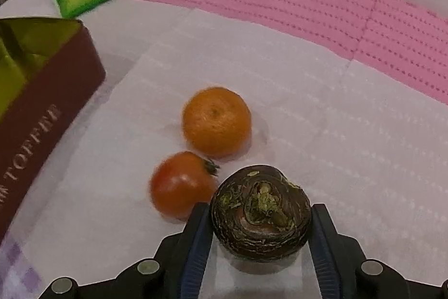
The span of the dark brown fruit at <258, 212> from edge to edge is 0.039 m.
